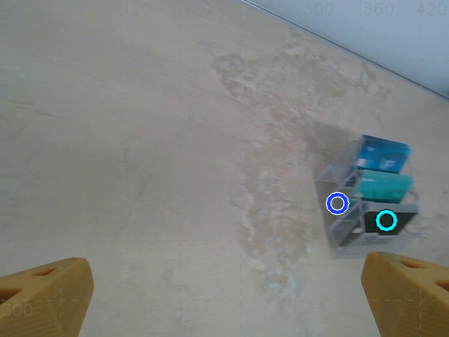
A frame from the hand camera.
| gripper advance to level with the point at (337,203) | 19.0 cm |
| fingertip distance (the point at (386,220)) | 27.5 cm |
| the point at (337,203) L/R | right |
